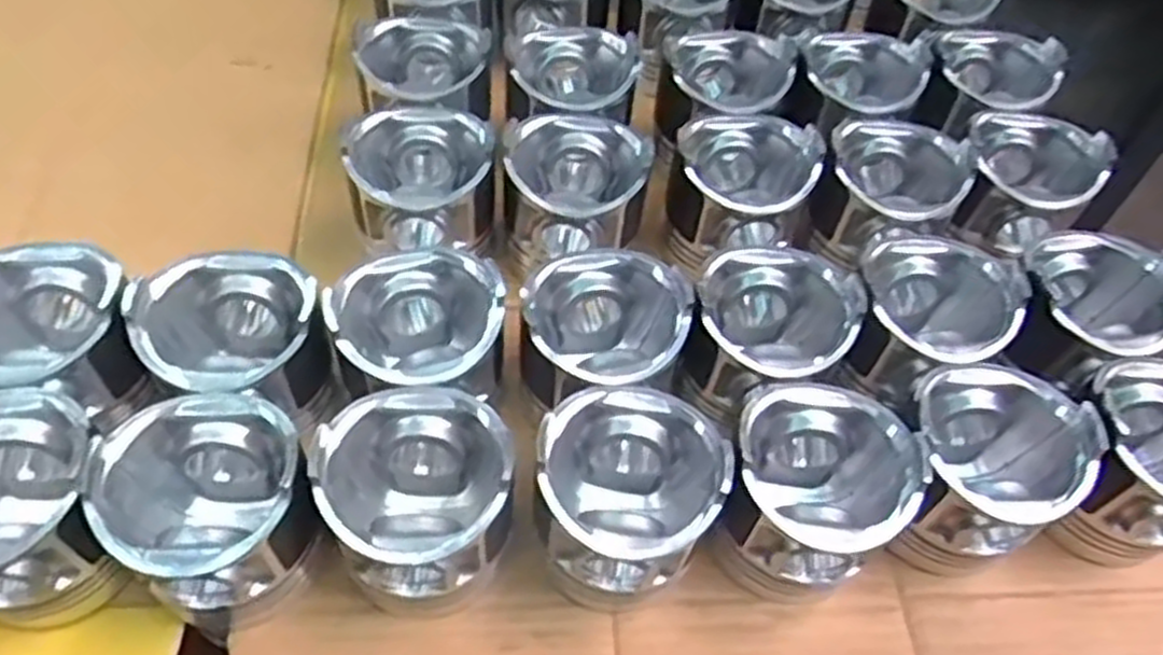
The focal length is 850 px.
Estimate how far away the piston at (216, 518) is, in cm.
38.2
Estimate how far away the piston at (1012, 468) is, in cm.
42.0
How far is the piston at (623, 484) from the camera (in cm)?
39.8
